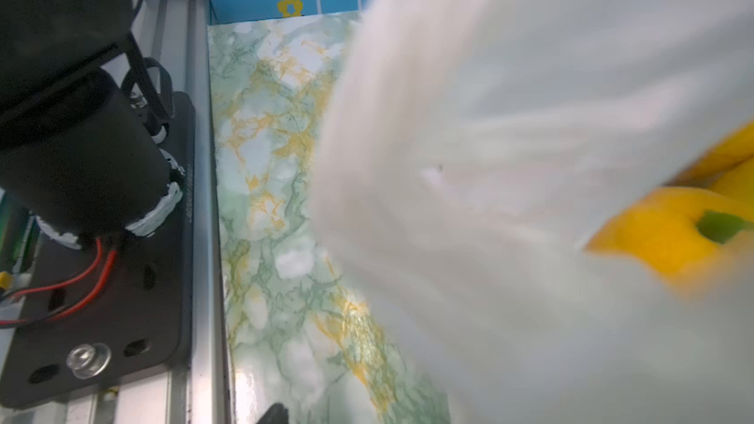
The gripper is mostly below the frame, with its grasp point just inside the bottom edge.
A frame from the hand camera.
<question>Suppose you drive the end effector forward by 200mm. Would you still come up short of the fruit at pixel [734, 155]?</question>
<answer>No</answer>
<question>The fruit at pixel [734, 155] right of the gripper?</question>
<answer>Yes</answer>
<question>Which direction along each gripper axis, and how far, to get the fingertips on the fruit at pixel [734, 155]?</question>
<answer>Right by 168mm; up by 59mm; forward by 81mm</answer>
